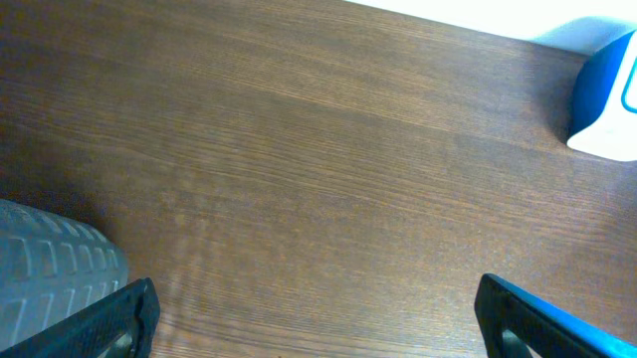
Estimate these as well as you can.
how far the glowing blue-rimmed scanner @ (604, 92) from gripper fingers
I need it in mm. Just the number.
422
